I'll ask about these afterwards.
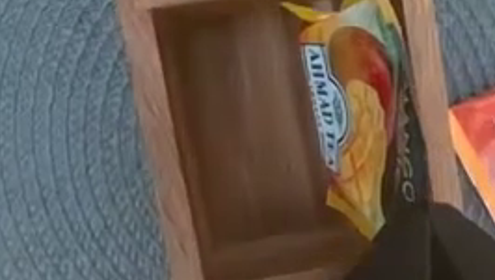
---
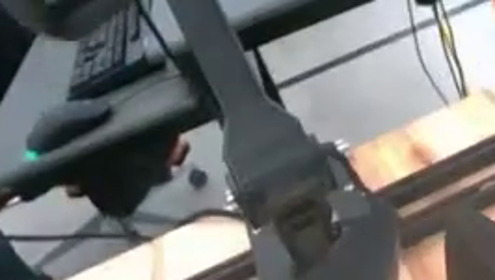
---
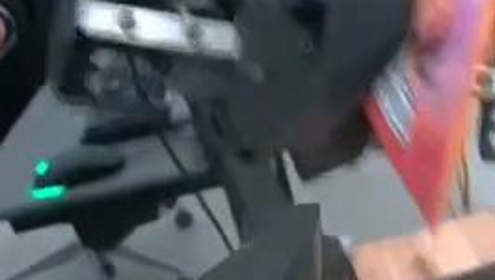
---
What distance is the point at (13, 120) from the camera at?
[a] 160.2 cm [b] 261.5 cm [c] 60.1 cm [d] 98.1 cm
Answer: a
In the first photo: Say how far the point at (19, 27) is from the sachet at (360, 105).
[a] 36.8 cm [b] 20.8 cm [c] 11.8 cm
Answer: c
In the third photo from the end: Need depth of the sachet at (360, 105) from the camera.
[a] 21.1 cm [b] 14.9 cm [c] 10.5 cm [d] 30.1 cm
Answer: b
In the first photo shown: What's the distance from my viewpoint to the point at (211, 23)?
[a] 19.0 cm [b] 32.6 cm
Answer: a
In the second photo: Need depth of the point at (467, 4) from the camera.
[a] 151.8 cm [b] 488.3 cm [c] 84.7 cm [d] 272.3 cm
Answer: d
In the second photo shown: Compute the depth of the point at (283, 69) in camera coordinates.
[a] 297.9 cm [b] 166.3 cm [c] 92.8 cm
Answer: a
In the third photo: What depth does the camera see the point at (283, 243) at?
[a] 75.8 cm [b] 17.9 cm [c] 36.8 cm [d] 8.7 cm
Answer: d
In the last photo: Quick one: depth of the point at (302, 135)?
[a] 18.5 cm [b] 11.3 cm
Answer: a
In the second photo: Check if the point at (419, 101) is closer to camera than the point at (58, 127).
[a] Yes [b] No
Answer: b
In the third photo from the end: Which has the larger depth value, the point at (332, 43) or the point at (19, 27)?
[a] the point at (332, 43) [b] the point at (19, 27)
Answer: b
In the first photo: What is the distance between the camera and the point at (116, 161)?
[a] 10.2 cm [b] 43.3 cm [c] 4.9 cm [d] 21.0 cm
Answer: d
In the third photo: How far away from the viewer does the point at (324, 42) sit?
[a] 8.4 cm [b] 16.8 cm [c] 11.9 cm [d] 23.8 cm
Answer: b
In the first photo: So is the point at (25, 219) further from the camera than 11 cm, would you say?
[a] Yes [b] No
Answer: a
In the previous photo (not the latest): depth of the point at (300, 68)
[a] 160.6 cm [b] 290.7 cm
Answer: b
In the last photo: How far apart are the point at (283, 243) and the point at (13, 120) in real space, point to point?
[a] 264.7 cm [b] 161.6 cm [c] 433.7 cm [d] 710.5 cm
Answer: b
